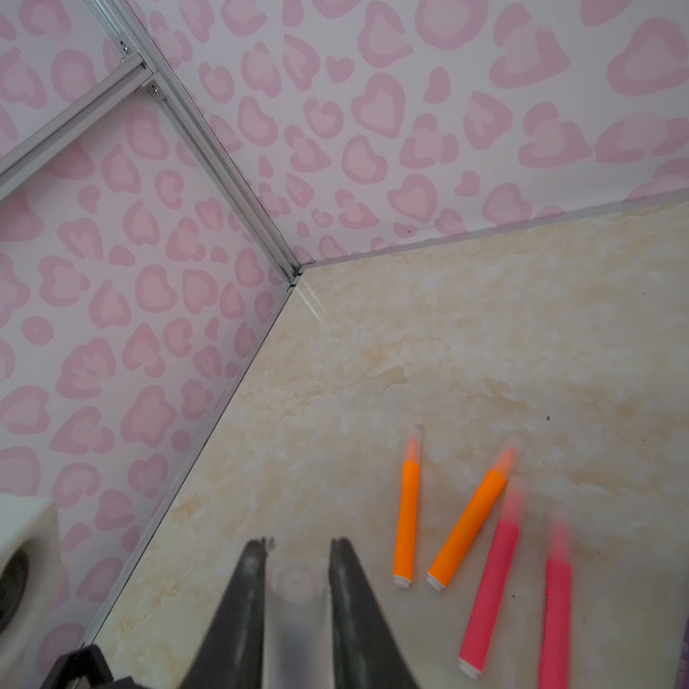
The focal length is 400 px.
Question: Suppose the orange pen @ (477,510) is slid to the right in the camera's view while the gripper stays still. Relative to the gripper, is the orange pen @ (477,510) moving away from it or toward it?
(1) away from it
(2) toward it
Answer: (1)

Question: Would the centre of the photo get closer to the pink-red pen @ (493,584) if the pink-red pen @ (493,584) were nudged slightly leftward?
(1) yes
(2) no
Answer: (1)

